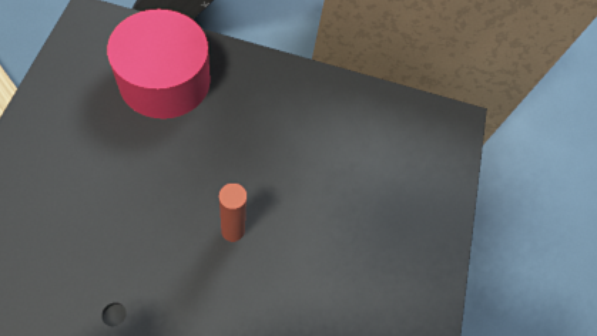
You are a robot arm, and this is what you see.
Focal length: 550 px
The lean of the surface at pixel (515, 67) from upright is 0°.
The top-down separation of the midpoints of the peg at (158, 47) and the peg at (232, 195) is 6.2 centimeters.
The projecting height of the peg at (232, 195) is 3.0 centimeters.
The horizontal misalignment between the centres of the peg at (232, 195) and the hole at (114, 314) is 4.3 centimeters.
